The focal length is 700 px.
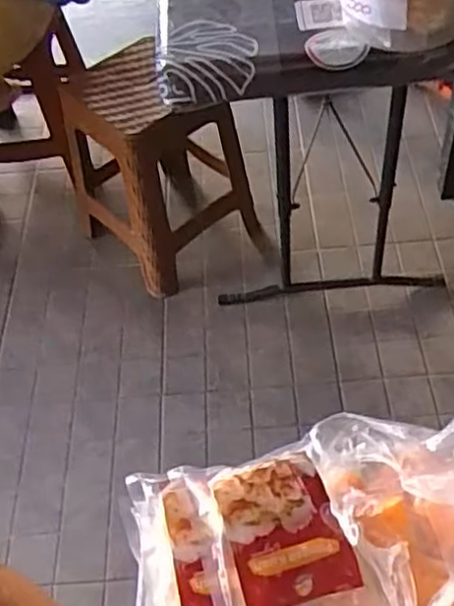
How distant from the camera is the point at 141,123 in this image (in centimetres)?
142.7

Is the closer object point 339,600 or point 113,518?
point 339,600

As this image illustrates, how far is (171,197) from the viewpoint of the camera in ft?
6.498

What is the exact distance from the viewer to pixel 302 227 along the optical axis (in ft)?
6.047

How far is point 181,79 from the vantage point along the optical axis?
3.869 feet

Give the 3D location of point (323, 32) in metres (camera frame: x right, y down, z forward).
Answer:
(0.159, -0.443, 1.143)

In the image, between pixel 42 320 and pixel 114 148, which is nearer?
pixel 114 148

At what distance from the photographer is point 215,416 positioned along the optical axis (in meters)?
1.543

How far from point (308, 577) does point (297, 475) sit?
0.086 m

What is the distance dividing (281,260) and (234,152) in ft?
0.947

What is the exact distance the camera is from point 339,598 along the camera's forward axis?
1.851ft

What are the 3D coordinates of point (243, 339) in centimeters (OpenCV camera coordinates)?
(4.0, 8.9, 172.1)

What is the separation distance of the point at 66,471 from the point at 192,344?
0.400m

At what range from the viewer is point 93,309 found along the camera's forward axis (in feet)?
5.809

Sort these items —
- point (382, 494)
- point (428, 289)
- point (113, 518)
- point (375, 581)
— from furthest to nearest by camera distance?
point (428, 289) > point (113, 518) > point (382, 494) > point (375, 581)

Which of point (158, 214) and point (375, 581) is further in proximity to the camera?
point (158, 214)

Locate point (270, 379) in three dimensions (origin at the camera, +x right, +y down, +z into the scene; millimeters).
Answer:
(103, 179, 1665)

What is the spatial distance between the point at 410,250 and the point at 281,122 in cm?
61.0

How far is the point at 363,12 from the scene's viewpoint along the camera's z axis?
3.554ft

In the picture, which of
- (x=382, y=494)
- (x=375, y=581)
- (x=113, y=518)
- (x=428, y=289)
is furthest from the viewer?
(x=428, y=289)

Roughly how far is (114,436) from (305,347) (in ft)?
1.598

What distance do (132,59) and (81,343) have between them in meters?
0.667

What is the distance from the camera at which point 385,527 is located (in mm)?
605
